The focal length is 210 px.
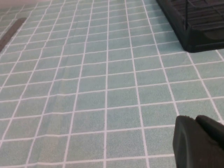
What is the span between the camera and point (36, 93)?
428 mm

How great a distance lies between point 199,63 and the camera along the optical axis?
15.60 inches

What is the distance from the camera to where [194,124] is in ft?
0.331

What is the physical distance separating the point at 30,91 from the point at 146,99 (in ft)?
0.781

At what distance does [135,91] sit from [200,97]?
105mm

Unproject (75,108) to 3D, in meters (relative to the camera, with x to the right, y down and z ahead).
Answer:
(-0.066, 0.040, 0.375)

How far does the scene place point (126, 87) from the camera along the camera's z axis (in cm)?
38.8

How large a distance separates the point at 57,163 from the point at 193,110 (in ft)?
0.679

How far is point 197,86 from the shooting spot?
352mm

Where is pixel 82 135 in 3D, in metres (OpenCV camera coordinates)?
(-0.046, 0.075, 0.324)

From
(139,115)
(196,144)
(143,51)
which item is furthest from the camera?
(143,51)

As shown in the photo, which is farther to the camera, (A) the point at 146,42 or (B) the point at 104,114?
(A) the point at 146,42

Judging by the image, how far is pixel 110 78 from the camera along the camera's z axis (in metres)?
0.420

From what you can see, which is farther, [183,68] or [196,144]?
[183,68]

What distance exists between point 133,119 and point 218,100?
0.130 m

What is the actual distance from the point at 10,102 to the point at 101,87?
18.2cm

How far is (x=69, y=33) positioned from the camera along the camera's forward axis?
24.75 inches

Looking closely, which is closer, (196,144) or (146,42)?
(196,144)

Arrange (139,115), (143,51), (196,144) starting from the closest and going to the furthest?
1. (196,144)
2. (139,115)
3. (143,51)

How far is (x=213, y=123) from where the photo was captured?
0.331 feet

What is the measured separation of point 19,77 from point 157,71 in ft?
1.010

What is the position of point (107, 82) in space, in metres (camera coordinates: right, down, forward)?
(-0.011, -0.006, 0.412)

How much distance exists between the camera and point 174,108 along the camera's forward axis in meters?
0.325
